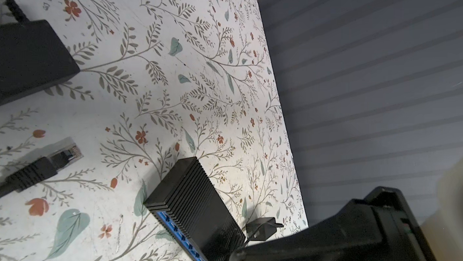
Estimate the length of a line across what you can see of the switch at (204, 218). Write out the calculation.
Physical size ≈ 6.7 cm
Endpoints: (178, 241), (223, 202)
Apparent size = √((223 − 178)² + (241 − 202)²) = 60 px
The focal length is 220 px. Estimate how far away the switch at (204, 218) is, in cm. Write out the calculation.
Distance from the camera = focal length × physical size ÷ apparent size = 220 × 6.7 ÷ 60 = 24.6 cm
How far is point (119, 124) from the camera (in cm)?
20.8
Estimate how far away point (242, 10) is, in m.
0.504
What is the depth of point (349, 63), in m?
0.579
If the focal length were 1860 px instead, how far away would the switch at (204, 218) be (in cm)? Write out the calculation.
Distance from the camera = focal length × physical size ÷ apparent size = 1860 × 6.7 ÷ 60 = 207.7 cm
